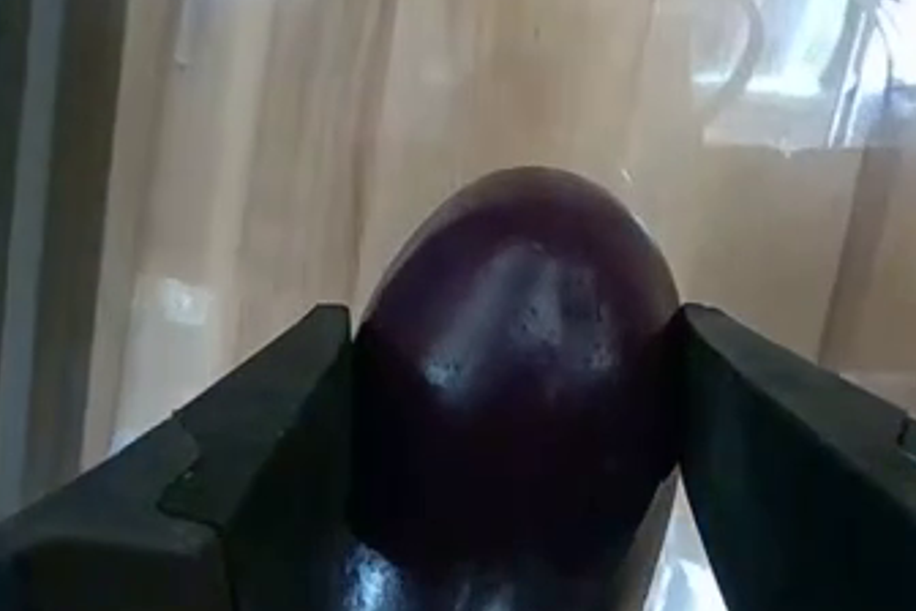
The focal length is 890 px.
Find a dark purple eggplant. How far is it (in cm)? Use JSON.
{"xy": [513, 355], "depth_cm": 9.8}
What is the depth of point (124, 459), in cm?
6.8
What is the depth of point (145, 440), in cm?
7.1
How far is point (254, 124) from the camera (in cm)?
16.4
